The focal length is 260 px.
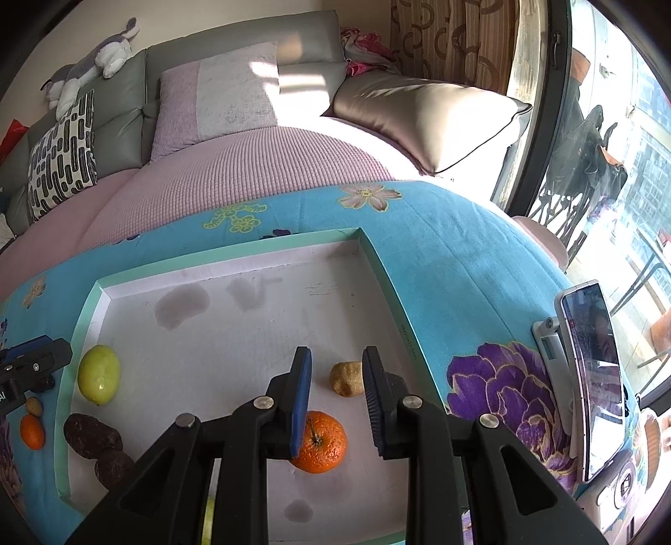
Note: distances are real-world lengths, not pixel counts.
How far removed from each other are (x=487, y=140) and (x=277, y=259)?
0.445 meters

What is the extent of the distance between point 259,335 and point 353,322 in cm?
7.3

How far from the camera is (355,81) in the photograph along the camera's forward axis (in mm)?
664

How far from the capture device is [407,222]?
0.928 feet

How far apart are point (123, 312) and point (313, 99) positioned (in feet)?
2.673

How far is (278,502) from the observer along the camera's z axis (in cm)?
11.1

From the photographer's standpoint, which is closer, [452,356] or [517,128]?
[452,356]

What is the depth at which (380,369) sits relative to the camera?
9.8cm

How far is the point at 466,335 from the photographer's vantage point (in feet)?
0.593

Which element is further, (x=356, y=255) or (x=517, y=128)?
(x=517, y=128)

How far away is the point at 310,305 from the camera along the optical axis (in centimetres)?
20.7

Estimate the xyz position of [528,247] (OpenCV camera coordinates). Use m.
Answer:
(0.244, -0.051, 0.254)

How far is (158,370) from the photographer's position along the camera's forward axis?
16.4 cm

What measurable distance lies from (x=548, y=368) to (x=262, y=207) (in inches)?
14.04

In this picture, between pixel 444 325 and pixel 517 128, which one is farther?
pixel 517 128

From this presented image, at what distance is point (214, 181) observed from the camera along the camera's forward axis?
0.370 meters

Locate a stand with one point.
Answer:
[557, 364]

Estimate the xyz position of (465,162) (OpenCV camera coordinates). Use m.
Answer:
(0.243, -0.233, 0.392)
